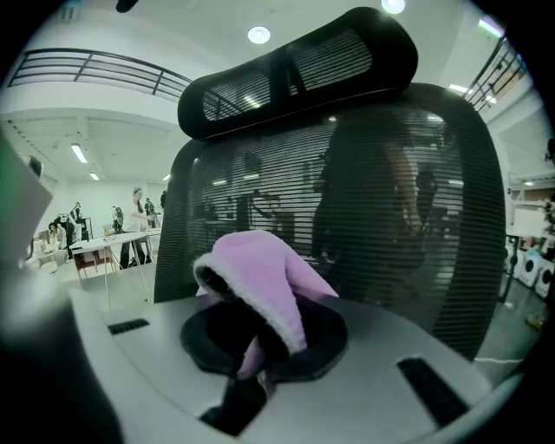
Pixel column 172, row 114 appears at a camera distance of 152 cm.
